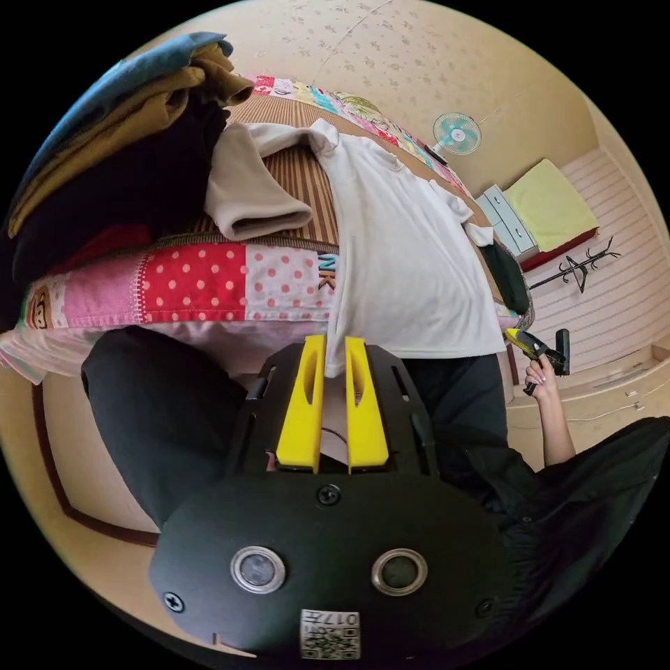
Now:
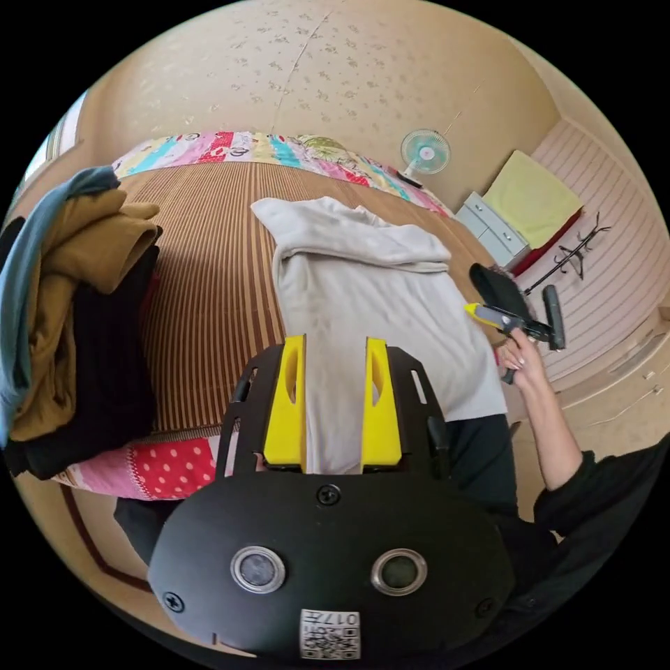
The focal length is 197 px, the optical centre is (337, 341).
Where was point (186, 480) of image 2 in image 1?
[199, 294]
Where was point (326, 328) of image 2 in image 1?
[361, 209]
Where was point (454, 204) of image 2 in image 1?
[474, 190]
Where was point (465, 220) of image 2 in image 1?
[482, 207]
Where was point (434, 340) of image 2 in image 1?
[445, 260]
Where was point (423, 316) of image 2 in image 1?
[437, 241]
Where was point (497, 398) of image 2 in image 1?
[493, 337]
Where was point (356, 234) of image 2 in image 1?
[386, 171]
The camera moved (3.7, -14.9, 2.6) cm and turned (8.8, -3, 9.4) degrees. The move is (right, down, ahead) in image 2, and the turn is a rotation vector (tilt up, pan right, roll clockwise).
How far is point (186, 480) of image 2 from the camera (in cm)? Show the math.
Same point in image 1: (199, 294)
Lens distortion: too large to triangulate
Depth by eye ≈ 14.5 cm
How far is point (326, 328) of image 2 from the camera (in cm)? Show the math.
Same point in image 1: (361, 209)
Lens distortion: too large to triangulate
Depth by eye ≈ 26.6 cm
